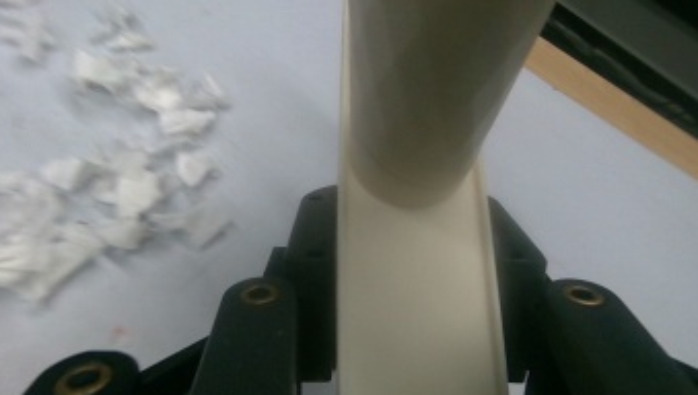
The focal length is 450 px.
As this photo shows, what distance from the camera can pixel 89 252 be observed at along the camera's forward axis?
17.6 centimetres

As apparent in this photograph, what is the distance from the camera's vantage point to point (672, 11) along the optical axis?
1283 mm

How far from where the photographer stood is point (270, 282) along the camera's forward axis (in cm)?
7.5

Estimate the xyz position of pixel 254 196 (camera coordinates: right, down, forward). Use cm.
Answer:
(-4.4, 0.0, 21.1)

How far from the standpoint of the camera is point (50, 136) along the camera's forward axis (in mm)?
201

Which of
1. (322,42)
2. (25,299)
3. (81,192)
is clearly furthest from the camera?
(322,42)

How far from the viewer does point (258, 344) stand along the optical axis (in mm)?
61

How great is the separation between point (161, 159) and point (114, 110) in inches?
1.44

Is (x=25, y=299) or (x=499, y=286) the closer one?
(x=499, y=286)

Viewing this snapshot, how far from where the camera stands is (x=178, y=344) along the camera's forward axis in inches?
6.54

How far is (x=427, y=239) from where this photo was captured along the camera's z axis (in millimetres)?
84

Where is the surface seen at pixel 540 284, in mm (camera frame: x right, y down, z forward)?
(33, 15, 76)

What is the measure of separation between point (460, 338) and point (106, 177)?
177 millimetres

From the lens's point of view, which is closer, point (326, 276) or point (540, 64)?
point (326, 276)

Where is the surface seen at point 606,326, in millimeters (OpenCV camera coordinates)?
(37, 19, 63)

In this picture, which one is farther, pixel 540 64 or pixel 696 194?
pixel 540 64

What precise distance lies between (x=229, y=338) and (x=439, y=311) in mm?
34

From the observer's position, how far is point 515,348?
76mm

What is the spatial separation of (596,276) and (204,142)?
219 mm

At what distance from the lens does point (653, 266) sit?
257mm

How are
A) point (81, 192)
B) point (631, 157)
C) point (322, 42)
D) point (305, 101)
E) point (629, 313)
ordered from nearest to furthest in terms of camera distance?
point (629, 313) < point (81, 192) < point (305, 101) < point (322, 42) < point (631, 157)

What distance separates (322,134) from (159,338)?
0.13 m
